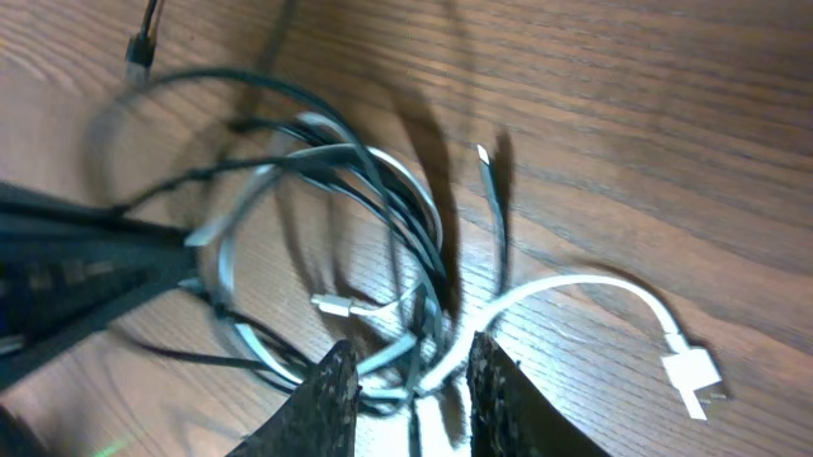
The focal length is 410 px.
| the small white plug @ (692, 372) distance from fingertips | 145 mm |
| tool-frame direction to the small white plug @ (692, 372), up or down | down |
